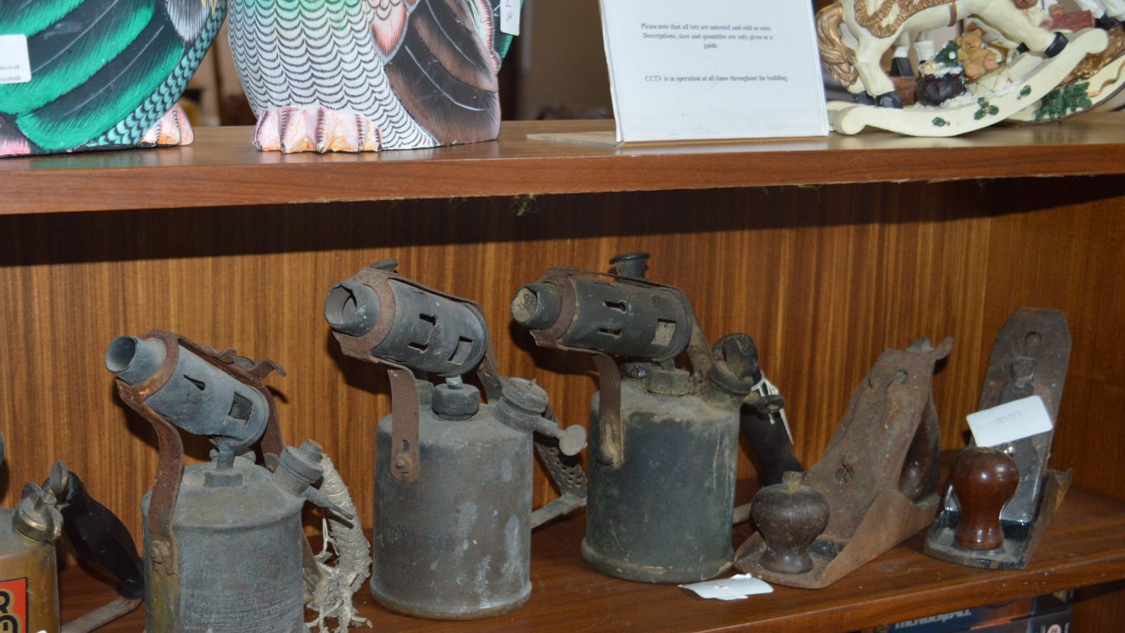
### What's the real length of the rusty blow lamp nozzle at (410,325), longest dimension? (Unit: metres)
0.10 metres

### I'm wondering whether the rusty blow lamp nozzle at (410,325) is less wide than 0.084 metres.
yes

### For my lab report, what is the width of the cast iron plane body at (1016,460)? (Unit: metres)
0.08 metres

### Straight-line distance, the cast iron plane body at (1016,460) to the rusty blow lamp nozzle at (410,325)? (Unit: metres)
0.50 metres

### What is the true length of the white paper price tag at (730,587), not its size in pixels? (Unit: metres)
0.06 metres

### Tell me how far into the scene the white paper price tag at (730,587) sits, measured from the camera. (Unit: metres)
1.29 metres

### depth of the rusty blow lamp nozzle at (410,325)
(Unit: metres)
1.16 metres

